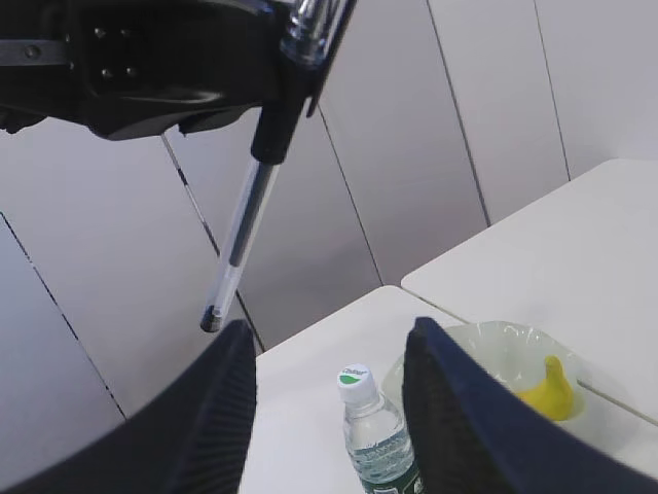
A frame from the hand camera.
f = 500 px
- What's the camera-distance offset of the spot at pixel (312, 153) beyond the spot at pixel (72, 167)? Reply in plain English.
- Along the viewing axis, the spot at pixel (312, 153) lies beyond the spot at pixel (72, 167) by 0.25m.
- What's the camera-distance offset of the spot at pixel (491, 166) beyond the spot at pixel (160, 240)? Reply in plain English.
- Along the viewing axis, the spot at pixel (491, 166) lies beyond the spot at pixel (160, 240) by 0.29m.
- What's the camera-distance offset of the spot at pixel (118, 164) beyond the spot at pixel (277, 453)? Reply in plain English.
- Along the viewing axis, the spot at pixel (118, 164) lies beyond the spot at pixel (277, 453) by 0.54m.
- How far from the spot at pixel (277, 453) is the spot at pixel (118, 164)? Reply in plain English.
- distance from the spot at pixel (118, 164) to the spot at pixel (277, 453) is roughly 0.81m
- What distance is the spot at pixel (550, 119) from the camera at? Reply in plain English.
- The distance from the camera to the spot at pixel (550, 119) is 1.28m.
